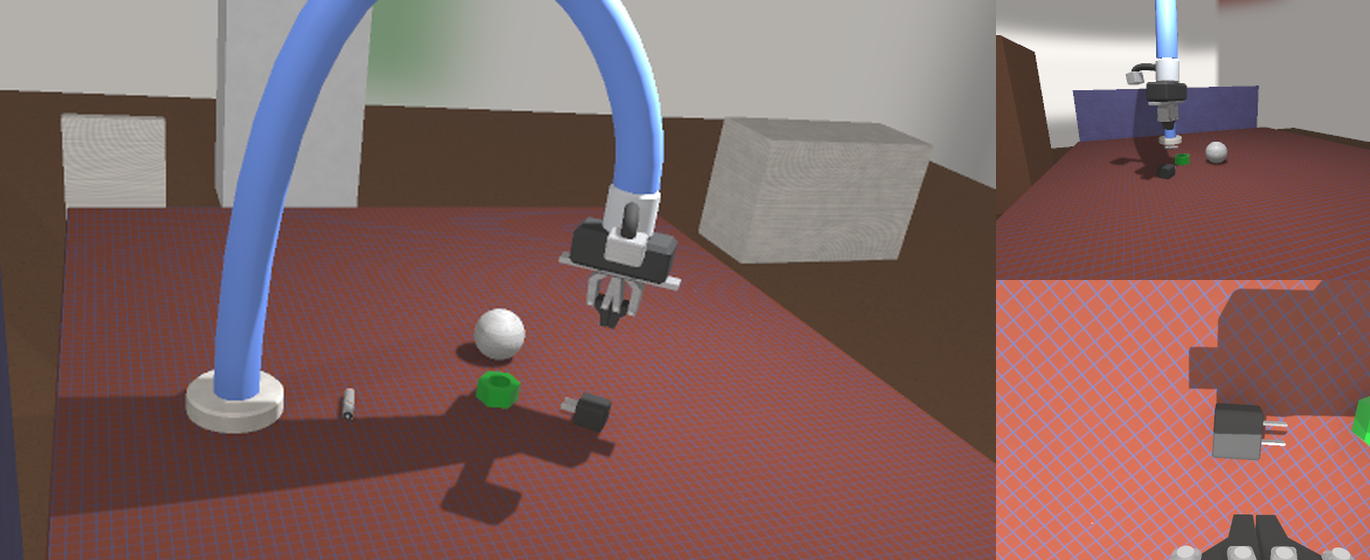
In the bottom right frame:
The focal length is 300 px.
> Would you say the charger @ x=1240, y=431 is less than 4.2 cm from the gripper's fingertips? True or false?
False.
